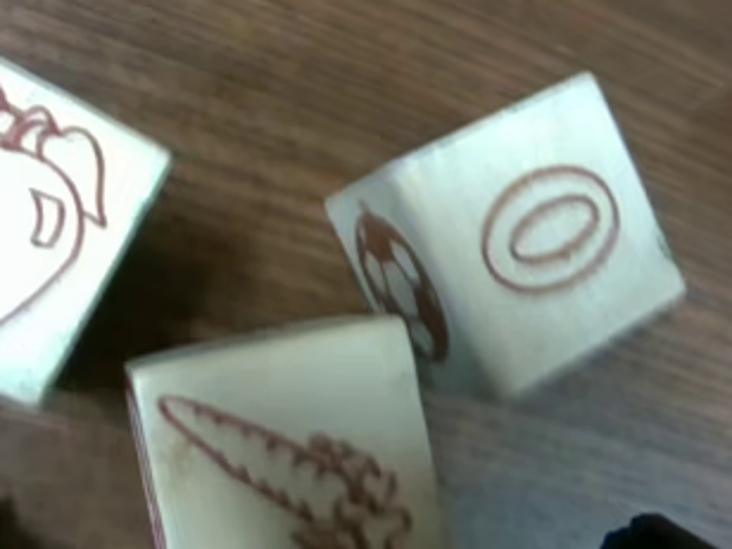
(1) Check whether pixel <231, 15> lies at a greater depth than pixel <236, 545>. True or false?
Solution: true
(2) From the camera, how far is pixel <600, 150>, in m?
Solution: Maybe 0.09 metres.
(3) Give me the depth of pixel <526, 27>. Use m.
Solution: It's roughly 0.14 metres from the lens.
